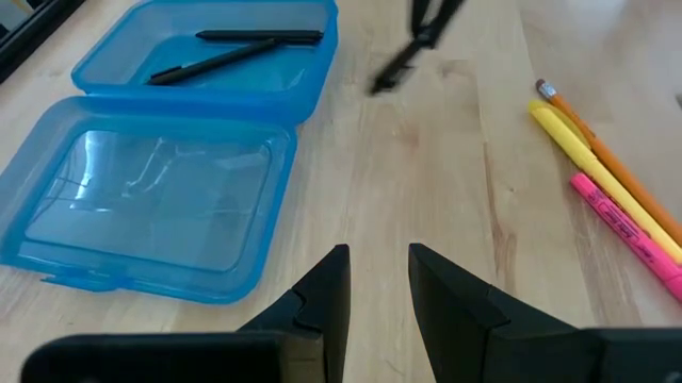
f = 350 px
> How far do the fingertips need to slide left or right to match up with the yellow marker @ (x=607, y=183)?
15.1cm right
> I need the approach-axis distance from the fingertips to the yellow marker @ (x=607, y=183).
around 10.4cm
> how far till the fingertips are even with the pink marker @ (x=629, y=236)
around 7.6cm
> From the jaws, how far left or right is the pink marker @ (x=629, y=236)?
14.9cm right
